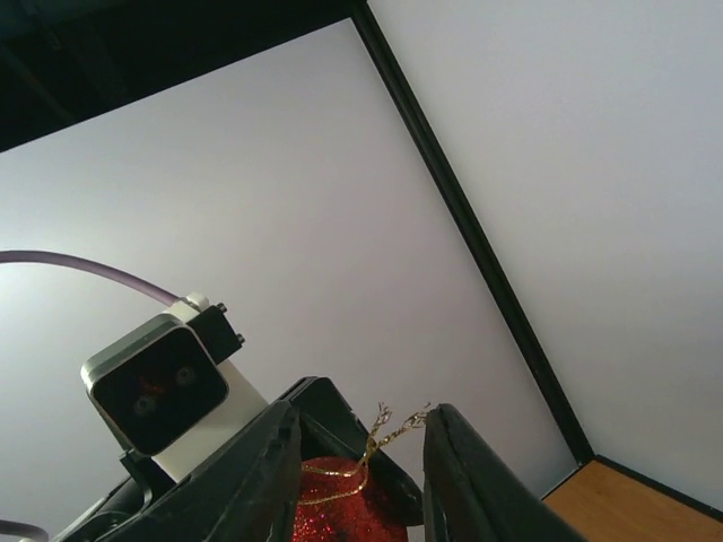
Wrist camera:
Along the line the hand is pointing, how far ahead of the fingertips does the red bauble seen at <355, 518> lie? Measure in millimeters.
8
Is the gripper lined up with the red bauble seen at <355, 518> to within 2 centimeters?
no
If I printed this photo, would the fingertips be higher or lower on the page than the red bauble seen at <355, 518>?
higher
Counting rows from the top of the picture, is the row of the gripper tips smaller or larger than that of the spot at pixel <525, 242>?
larger
